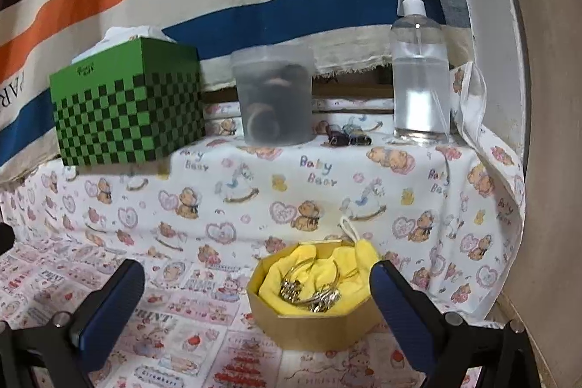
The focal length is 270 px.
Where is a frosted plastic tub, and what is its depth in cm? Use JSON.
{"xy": [272, 95], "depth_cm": 25.9}
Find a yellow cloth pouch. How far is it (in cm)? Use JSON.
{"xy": [303, 261], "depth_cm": 27.1}
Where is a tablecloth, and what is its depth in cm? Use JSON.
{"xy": [182, 347], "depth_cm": 19.4}
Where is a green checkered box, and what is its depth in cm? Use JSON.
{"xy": [129, 108], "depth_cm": 24.9}
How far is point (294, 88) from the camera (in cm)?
25.8
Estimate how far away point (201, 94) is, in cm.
36.4
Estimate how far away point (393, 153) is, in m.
0.231
